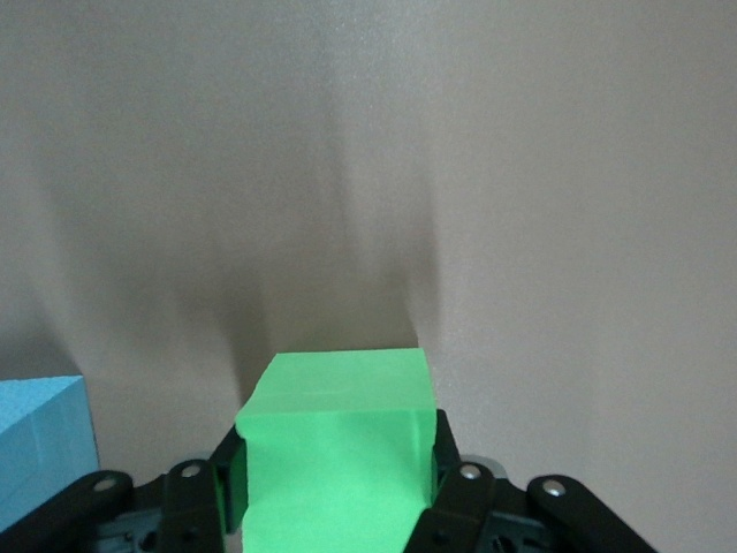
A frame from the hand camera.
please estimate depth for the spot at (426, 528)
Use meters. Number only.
0.086

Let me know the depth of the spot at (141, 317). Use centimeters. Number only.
17.5

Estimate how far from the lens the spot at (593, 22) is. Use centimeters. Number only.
17.2

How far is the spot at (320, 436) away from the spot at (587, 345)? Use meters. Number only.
0.128

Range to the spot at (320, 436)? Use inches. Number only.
5.1

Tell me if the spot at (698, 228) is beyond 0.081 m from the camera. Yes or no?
Yes.

